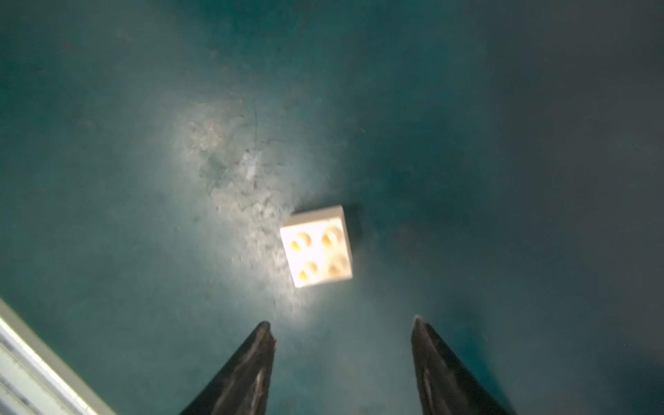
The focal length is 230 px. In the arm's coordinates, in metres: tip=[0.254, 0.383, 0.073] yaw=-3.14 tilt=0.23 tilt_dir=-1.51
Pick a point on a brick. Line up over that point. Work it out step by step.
Brick: at (316, 246)
Where the gripper would land: (336, 268)
Offset right in the image ~ -0.011 m
Offset up in the image ~ 0.022 m
Image right, in the arm's axes = (cos(yaw), sin(yaw)) = (cos(-3.14), sin(-3.14)) = (-1.000, -0.002)
Image up, in the arm's axes = (-sin(yaw), cos(yaw)) = (0.002, -1.000)
Move = offset right * image right + offset up * image up = -0.011 * (-1.000, -0.002) + 0.022 * (0.002, -1.000) = (0.011, -0.022) m
Goal = tip + move = (0.254, 0.383) + (0.011, -0.022) = (0.265, 0.361) m
Length of the move = sqrt(0.011**2 + (-0.022)**2) = 0.025 m
Already lined up (within 0.02 m)? 0.025 >= 0.02, so no
